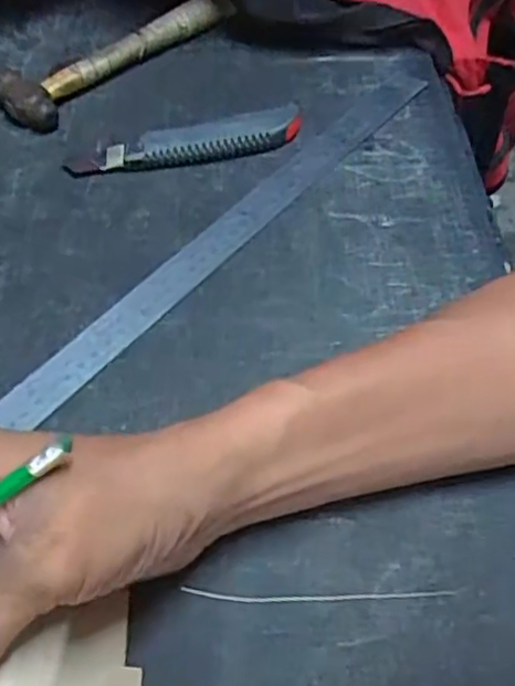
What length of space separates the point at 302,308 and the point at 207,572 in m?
0.163

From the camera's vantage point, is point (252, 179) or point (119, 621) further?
point (252, 179)

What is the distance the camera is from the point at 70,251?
0.445 m

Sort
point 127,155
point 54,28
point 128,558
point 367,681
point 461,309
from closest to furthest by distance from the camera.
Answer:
point 128,558 → point 367,681 → point 461,309 → point 127,155 → point 54,28

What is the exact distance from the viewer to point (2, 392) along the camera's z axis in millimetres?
380

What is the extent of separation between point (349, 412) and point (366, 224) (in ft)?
0.619

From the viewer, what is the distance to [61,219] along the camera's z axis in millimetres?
463

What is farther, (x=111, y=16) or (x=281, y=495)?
(x=111, y=16)

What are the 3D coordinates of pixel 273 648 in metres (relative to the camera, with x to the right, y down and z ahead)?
(0.007, 0.125, 0.284)

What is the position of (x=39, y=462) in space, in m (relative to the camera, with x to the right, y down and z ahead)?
(-0.076, 0.042, 0.245)

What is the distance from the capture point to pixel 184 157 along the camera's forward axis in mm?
487

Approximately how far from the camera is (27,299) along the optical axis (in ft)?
1.381

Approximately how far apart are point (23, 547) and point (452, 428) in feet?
0.580

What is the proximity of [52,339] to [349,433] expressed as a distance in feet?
0.630

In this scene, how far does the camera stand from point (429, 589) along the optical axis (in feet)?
0.971

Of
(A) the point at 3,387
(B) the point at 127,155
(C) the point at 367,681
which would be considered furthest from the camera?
(B) the point at 127,155

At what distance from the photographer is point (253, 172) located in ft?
1.577

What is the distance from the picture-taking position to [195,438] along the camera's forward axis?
0.901 feet

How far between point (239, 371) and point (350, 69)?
31.4 centimetres

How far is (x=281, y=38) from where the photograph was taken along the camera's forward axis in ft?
1.903

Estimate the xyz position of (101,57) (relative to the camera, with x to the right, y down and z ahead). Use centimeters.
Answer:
(-12.4, -22.7, 55.8)

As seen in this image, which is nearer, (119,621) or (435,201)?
(119,621)

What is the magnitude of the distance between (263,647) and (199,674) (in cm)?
2.8
